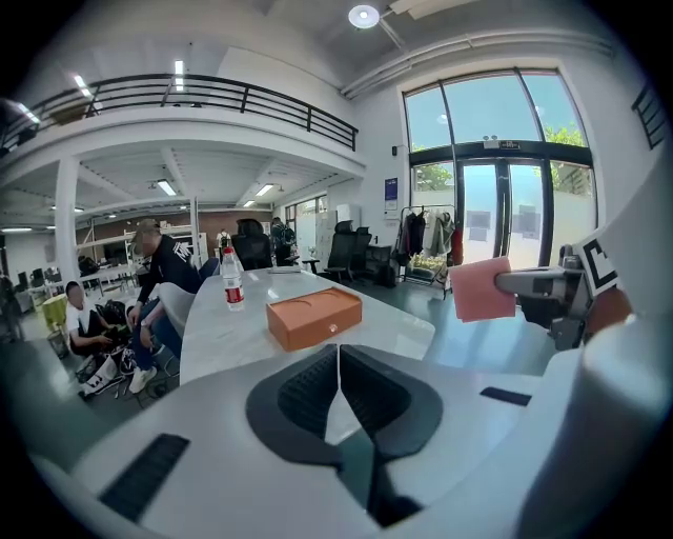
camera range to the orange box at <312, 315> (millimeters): 383
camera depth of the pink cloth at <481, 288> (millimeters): 204
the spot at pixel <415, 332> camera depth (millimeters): 419
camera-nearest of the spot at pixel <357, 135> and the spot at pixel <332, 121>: spot at pixel <332, 121>
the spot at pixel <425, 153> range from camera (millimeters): 2495
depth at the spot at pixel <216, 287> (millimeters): 726
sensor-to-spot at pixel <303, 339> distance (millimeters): 340
